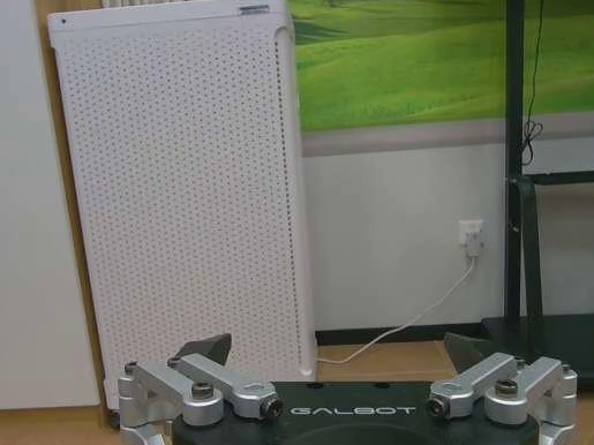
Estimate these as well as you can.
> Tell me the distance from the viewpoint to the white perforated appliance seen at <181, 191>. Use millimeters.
around 1106 millimeters
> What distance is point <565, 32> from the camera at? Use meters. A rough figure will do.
around 1.43 meters
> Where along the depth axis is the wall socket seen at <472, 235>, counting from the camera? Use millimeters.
around 1523 millimeters
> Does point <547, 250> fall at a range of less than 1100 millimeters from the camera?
no
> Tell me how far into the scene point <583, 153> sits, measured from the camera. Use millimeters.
around 1478 millimeters
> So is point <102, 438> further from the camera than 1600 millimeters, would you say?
no
